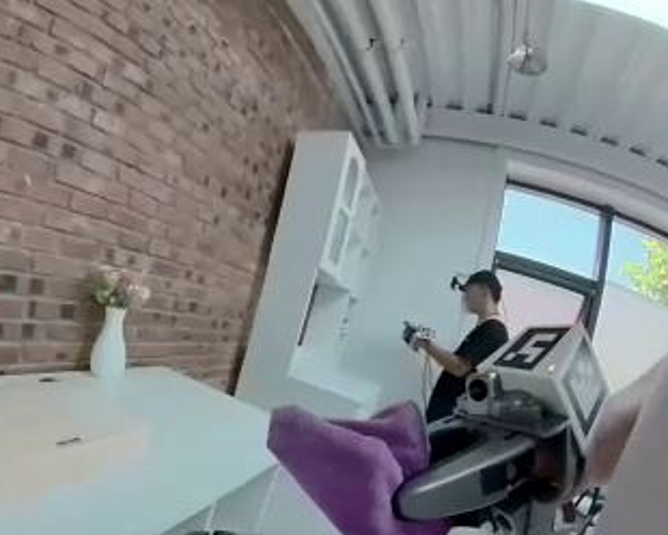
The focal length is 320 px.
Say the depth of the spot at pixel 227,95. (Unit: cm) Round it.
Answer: 129 centimeters.
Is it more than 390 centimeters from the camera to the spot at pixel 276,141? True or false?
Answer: False.
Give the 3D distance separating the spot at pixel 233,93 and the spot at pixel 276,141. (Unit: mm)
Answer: 400 millimeters.
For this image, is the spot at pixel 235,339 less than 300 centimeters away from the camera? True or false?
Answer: True.
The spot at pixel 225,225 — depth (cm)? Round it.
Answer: 138 centimeters.
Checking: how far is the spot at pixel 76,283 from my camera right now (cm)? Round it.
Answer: 73 centimeters.
